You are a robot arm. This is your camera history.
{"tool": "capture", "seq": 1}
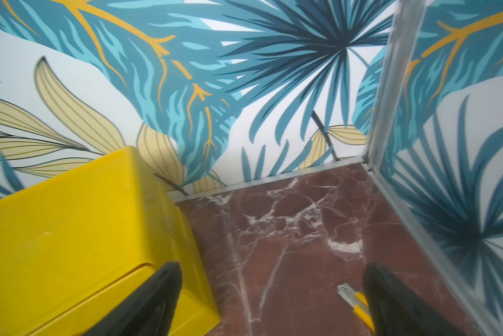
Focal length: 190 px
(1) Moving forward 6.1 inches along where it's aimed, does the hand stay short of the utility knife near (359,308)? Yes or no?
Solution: No.
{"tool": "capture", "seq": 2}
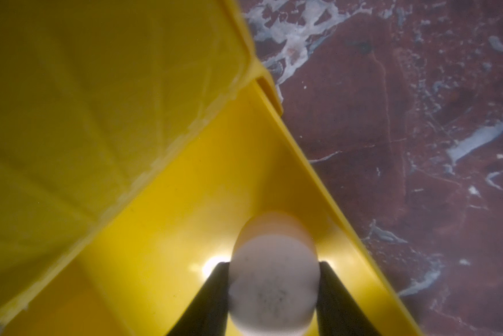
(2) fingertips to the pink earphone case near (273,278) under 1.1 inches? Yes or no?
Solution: Yes.
